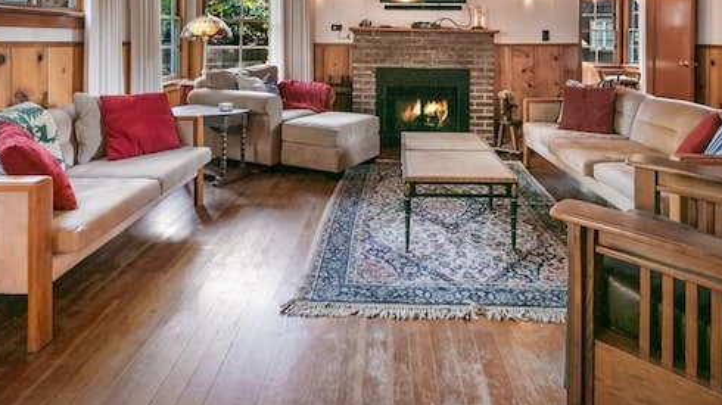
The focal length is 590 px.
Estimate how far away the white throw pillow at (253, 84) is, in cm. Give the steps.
Endpoints: (237, 83), (266, 86)
Actual size ~ 27.9 cm
Size in pixels = sqrt((266 - 237)**2 + (86 - 83)**2) = 29 px
Distance from the camera = focal length * actual size / size in pixels = 590 * 27.9 / 29 = 567.6 cm
